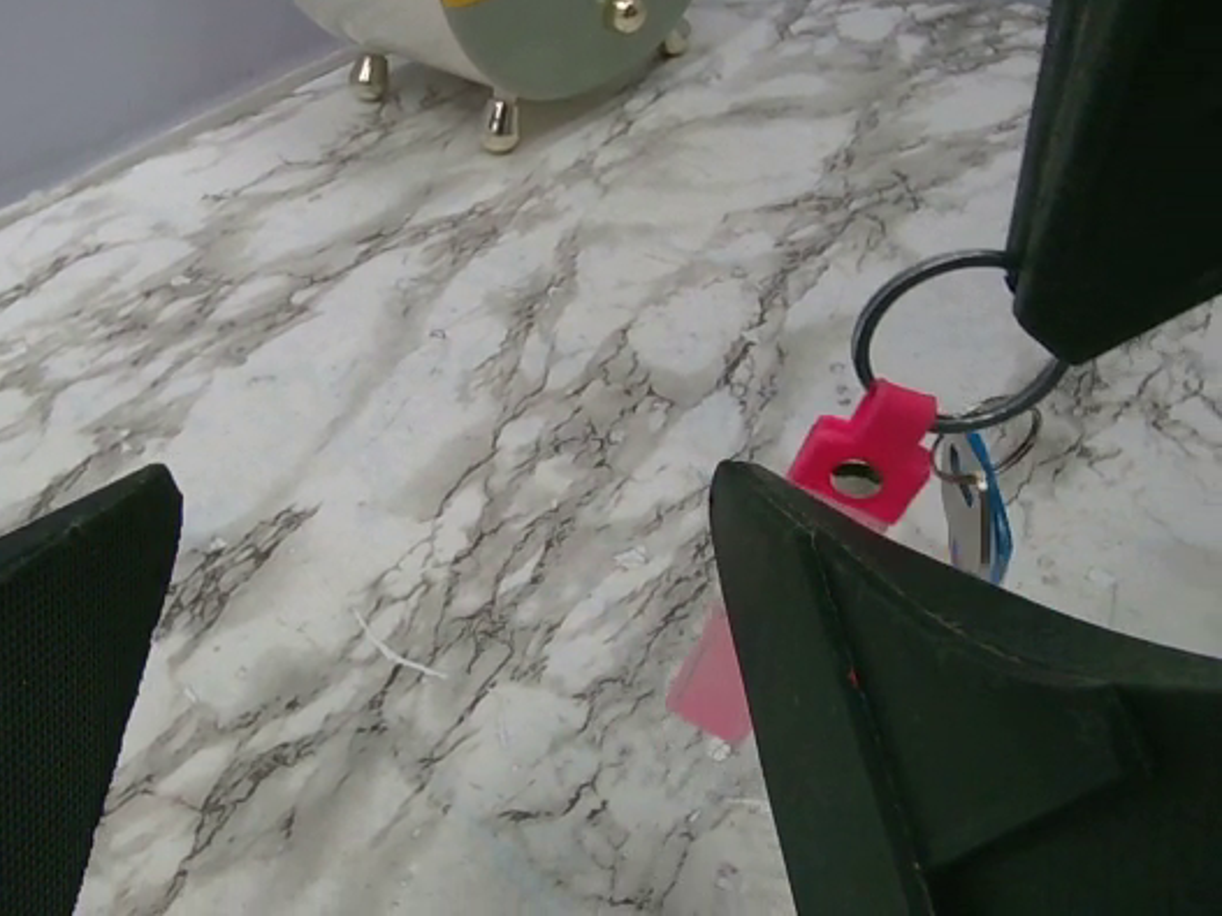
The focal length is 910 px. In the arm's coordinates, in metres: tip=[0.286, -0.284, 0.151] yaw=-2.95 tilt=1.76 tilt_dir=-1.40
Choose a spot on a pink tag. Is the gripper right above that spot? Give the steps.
Pink tag: pixel (879, 439)
Where the gripper would land: (531, 851)
Offset right in the picture ≈ 0.068 m
Offset up in the picture ≈ -0.003 m
Picture right, in the arm's axes = (cos(yaw), sin(yaw)) = (cos(-2.95), sin(-2.95)) = (-0.982, -0.190)
Picture up, in the arm's axes = (-sin(yaw), cos(yaw)) = (0.190, -0.982)
Move = offset right * picture right + offset up * picture up = 0.068 * (-0.982, -0.190) + (-0.003) * (0.190, -0.982) = (-0.067, -0.010) m
Goal = tip + move = (0.286, -0.284) + (-0.067, -0.010) = (0.219, -0.294) m
Distance to move = sqrt((-0.067)^2 + (-0.010)^2) = 0.068 m
Lined up (within 0.02 m)? 0.068 >= 0.02, so no
